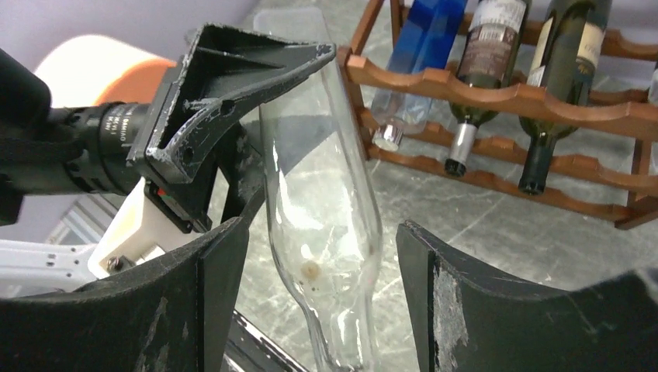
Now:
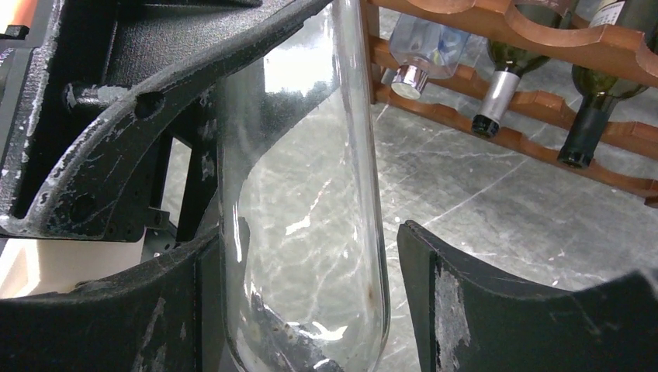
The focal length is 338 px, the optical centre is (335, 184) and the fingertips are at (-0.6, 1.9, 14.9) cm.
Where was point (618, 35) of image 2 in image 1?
[528, 90]
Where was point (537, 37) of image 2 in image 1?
[475, 96]
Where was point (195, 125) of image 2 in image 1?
[234, 162]
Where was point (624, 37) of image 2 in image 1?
[532, 91]
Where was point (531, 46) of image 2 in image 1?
[474, 103]
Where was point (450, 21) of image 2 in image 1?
[413, 90]
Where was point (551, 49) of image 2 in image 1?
[487, 104]
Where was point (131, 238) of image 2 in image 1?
[188, 229]
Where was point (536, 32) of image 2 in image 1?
[474, 93]
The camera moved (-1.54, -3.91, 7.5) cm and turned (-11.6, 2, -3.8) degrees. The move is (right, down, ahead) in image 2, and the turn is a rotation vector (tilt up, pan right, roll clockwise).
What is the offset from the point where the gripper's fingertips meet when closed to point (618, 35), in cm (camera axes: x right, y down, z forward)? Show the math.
Same point in image 1: (528, 90)
Lens distortion: small
Without the rotation = (528, 90) rotated by (11.6, -2, 3.8) degrees = (535, 28)
Shift in x = 535 - 618 = -83 px
Pixels from centre = 535 - 335 = 200 px
Depth = (focal length × move right - pixels from centre × move ahead) / shift = (338 × (-1.54) - 200 × 7.5) / (-83) = (-520.52 - 1500) / (-83) = -2020.52 / (-83) = 24.3 cm
Right of the camera ≈ 20.6 cm
Down from the camera ≈ -10.9 cm
From the fingertips = (right, down, depth) - fingertips = (20.6, -10.9, 24.3) - (-0.6, 1.9, 14.9) = (21.2, -12.8, 9.4) cm
Would the fingertips close on that exact spot? no
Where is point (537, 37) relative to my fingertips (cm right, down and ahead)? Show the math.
Same point in image 1: (475, 96)
Lens distortion: small
Without the rotation = (475, 96) rotated by (11.6, -2, 3.8) degrees = (479, 30)
Shift in x = 479 - 537 = -58 px
Pixels from centre = 479 - 335 = 144 px
Depth = (focal length × move right - pixels from centre × move ahead) / shift = (338 × (-1.54) - 144 × 7.5) / (-58) = (-520.52 - 1080) / (-58) = -1600.52 / (-58) = 27.6 cm
Right of the camera ≈ 16.7 cm
Down from the camera ≈ -12.2 cm
From the fingertips = (right, down, depth) - fingertips = (16.7, -12.2, 27.6) - (-0.6, 1.9, 14.9) = (17.3, -14.1, 12.7) cm
Would the fingertips close on that exact spot? no
